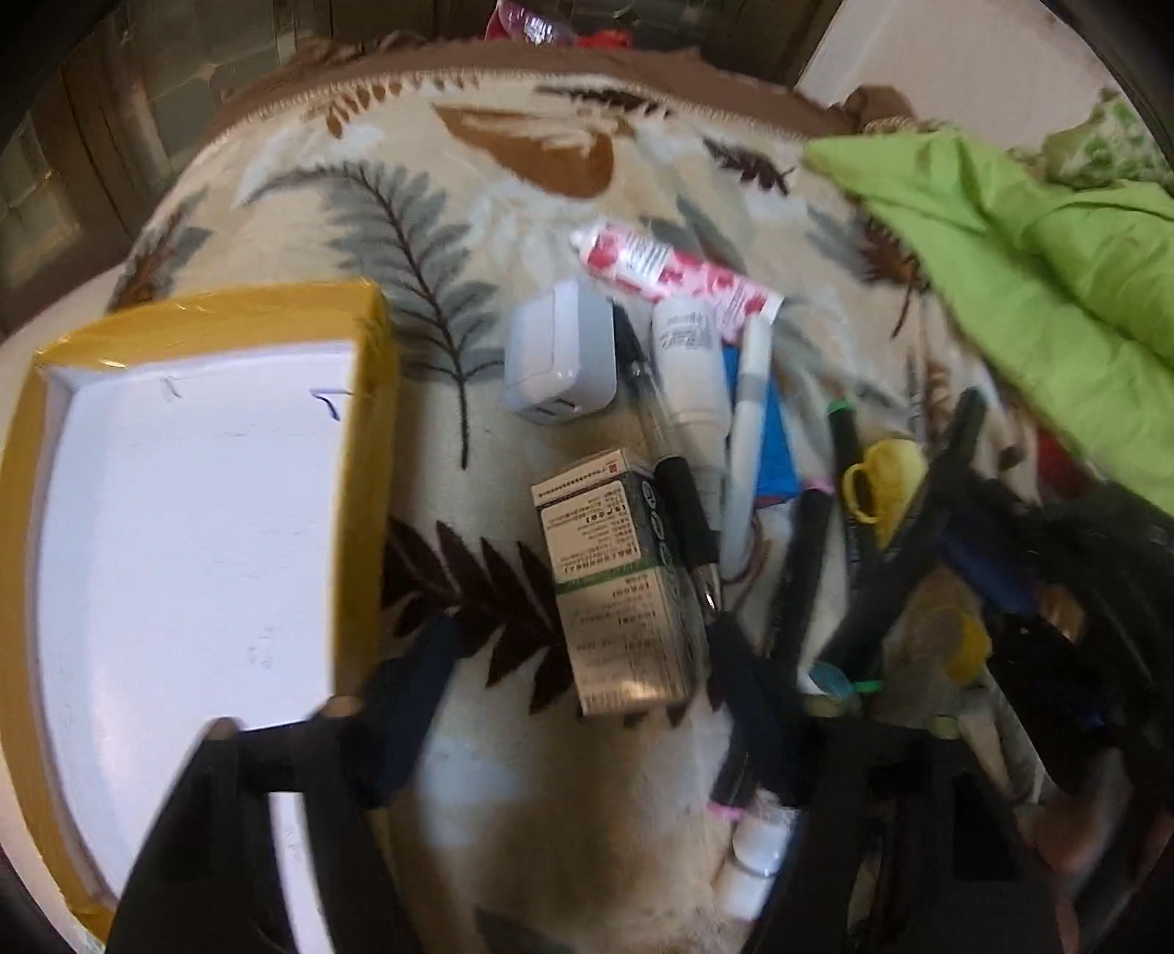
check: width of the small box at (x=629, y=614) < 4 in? Yep
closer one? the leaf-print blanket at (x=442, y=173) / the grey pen The grey pen
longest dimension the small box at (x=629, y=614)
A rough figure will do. About 3 in
